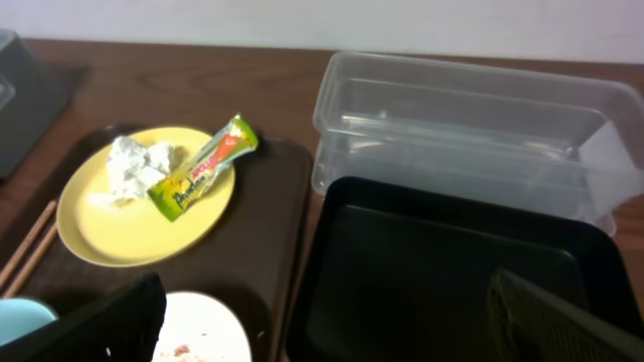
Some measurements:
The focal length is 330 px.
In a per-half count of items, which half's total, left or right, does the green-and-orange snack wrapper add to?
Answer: left
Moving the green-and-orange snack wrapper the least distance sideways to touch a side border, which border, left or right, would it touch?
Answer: left
